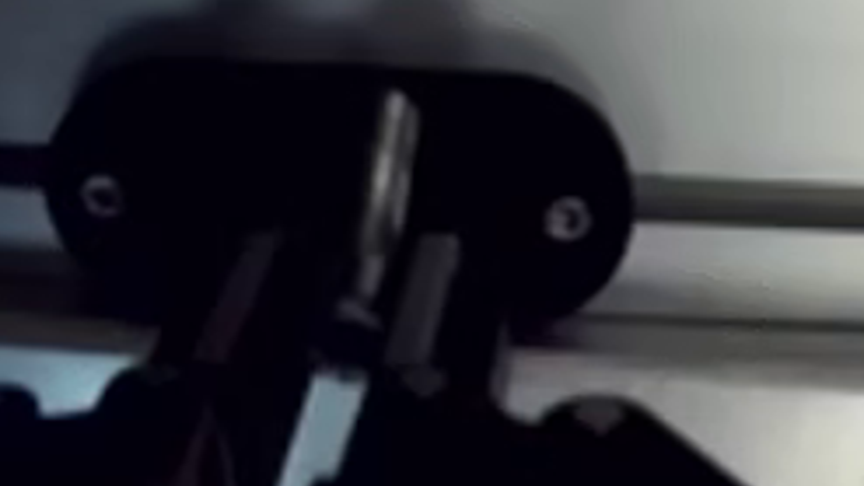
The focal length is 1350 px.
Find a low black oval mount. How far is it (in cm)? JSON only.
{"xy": [211, 152], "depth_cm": 22.4}
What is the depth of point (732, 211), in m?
0.242
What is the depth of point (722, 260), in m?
0.244
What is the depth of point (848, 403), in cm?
24.5
